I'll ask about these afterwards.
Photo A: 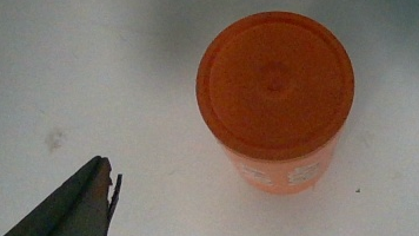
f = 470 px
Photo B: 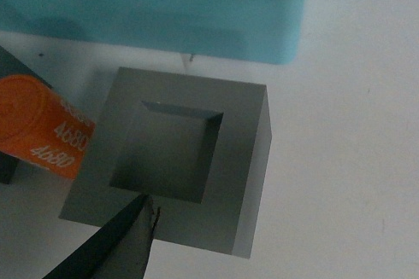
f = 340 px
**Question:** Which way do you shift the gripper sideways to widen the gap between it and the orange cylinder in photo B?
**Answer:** Right.

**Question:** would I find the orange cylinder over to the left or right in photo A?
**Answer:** Right.

